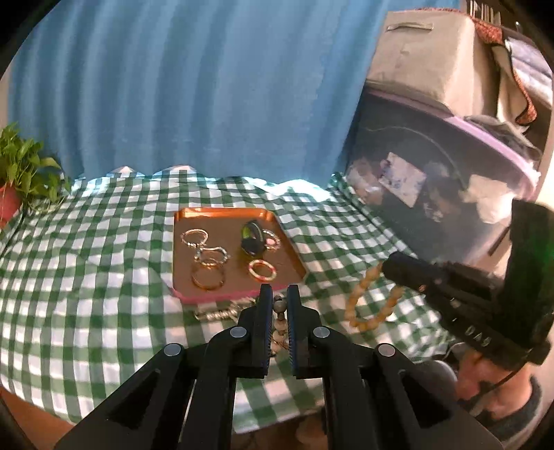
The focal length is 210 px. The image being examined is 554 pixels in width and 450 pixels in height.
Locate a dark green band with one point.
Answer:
[252,237]

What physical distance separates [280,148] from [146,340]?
60.1cm

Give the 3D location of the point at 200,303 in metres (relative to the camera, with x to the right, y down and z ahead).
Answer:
(-0.127, 0.113, 0.321)

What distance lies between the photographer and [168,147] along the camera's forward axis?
0.56m

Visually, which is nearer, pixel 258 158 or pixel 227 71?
pixel 227 71

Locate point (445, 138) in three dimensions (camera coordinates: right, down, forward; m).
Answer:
(0.426, -0.244, 0.376)

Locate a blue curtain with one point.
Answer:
(194, 87)

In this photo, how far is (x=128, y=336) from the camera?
0.769 ft

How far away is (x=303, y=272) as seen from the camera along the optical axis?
0.42 meters

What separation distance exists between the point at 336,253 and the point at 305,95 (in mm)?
457

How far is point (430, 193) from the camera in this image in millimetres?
457

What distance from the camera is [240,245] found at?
460 mm

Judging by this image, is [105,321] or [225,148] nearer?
[105,321]

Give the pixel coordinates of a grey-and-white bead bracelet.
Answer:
(279, 322)

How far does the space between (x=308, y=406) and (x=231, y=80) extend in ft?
2.31

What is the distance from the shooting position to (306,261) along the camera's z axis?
1.543 feet

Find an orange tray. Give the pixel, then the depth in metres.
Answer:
[229,294], 0.337 metres

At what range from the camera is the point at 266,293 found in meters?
0.11

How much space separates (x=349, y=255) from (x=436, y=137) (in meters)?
0.40

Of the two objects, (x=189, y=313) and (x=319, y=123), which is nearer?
(x=189, y=313)

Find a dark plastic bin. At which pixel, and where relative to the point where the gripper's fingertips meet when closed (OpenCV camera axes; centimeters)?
[433,166], offset (41.2, -21.4, 30.3)

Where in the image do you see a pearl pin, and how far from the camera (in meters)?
[216,314], 0.310 meters

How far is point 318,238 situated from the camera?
54.5 cm
